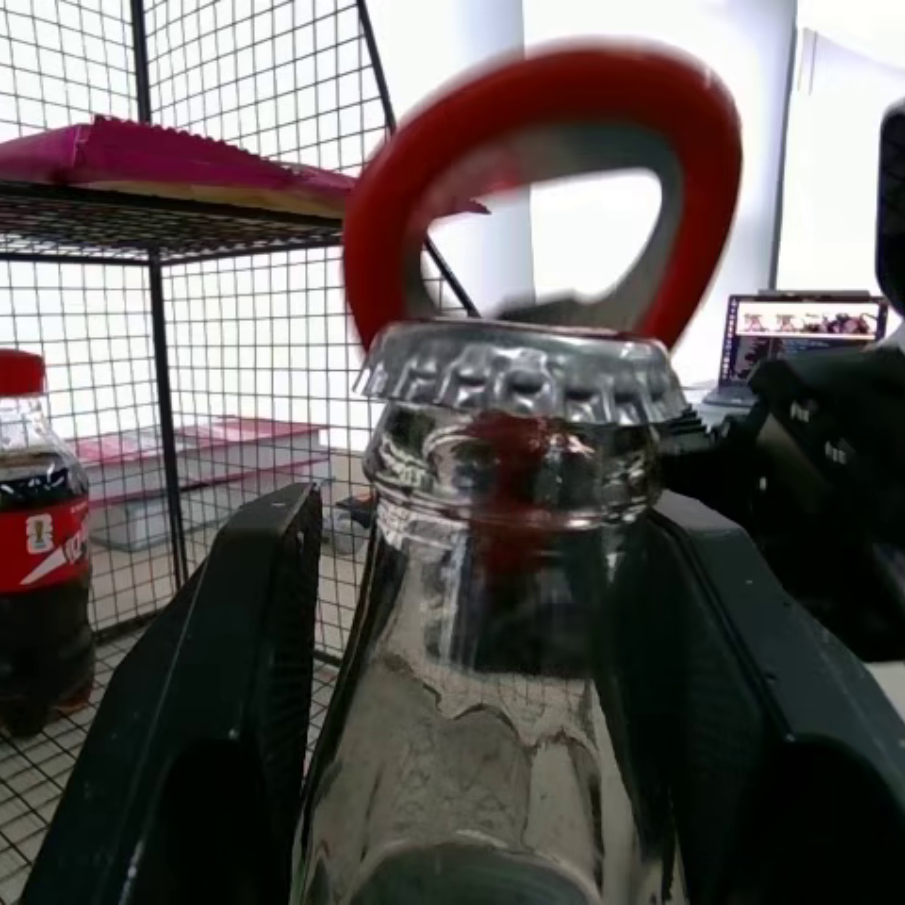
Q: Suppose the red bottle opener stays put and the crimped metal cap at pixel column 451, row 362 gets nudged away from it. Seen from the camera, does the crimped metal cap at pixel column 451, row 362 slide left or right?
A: left
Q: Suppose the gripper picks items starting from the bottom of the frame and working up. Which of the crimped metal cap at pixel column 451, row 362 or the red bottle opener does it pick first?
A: the crimped metal cap
